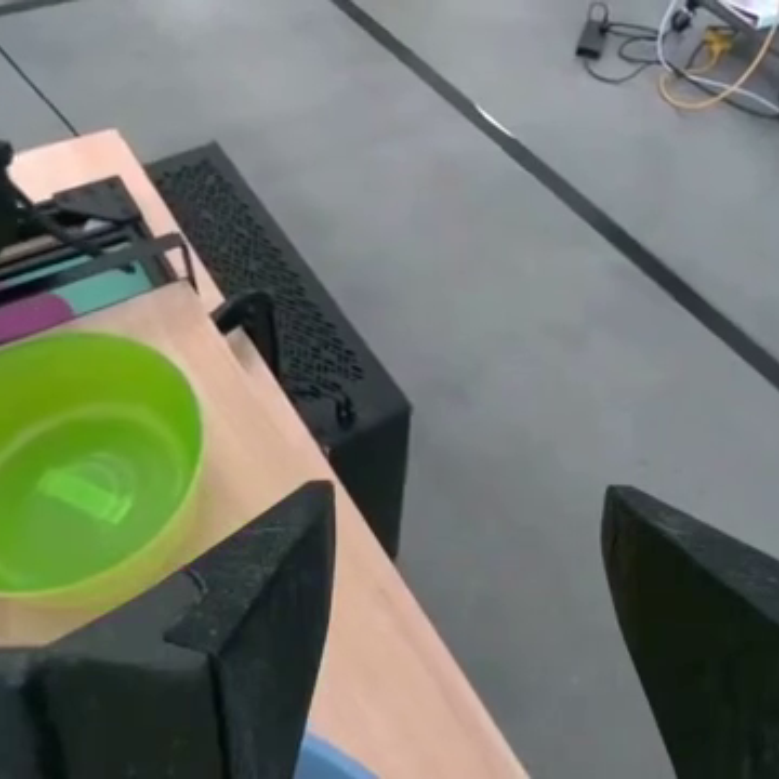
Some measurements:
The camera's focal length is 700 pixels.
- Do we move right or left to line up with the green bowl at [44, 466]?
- Left
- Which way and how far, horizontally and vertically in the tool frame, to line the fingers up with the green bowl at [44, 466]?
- 17.6 cm left, 8.8 cm down
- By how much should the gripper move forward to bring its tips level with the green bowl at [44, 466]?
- 18.9 cm
